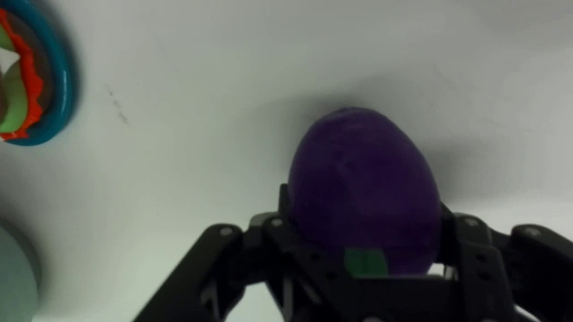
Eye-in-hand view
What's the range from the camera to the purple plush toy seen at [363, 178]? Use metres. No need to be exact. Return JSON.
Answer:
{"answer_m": 0.13}
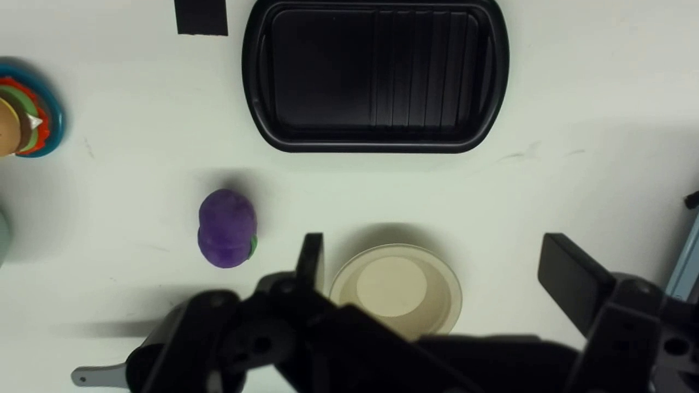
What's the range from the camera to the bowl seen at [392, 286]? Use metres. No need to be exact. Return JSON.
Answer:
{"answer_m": 0.50}
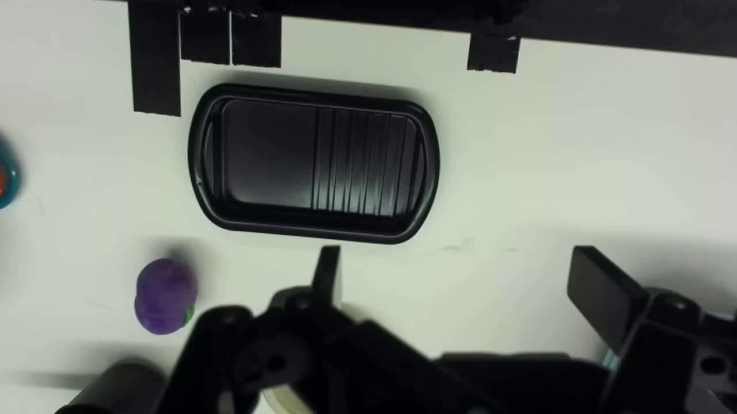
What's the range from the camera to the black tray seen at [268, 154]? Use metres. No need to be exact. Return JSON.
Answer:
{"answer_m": 0.46}
